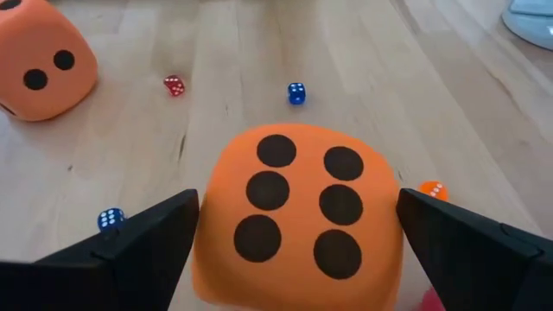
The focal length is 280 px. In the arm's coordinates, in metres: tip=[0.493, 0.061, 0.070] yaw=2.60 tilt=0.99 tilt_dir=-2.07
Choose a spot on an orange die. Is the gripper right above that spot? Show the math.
Orange die: pixel (297, 215)
Spot straight below the gripper: (302, 201)
Gap right in the image ≈ -0.002 m
Gap up in the image ≈ -0.007 m
Image right, in the arm's axes = (cos(yaw), sin(yaw)) = (cos(2.60), sin(2.60)) = (-0.857, 0.516)
Image up, in the arm's axes = (-sin(yaw), cos(yaw)) = (-0.516, -0.857)
Move = gap right × image right + gap up × image up = -0.002 × (-0.857, 0.516) + (-0.007) × (-0.516, -0.857) = (0.005, 0.005) m
Target = tip + move = (0.493, 0.061) + (0.005, 0.005) = (0.498, 0.066) m
Length of the move = √(0.005² + 0.005²) = 0.007 m
Lined up (within 0.02 m)? 0.007 < 0.02, so yes
